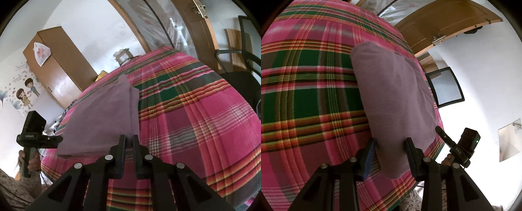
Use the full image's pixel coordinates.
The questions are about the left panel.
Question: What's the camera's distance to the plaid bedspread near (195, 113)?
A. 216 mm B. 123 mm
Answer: B.

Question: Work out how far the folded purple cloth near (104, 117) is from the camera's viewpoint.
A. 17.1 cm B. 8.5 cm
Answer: A.

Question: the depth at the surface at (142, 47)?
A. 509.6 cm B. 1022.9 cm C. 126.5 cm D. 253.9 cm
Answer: C.

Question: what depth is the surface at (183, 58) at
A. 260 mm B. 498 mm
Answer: A.

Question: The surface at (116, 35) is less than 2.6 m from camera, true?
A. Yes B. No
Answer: A.

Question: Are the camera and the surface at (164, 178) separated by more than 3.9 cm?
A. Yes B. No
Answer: A.

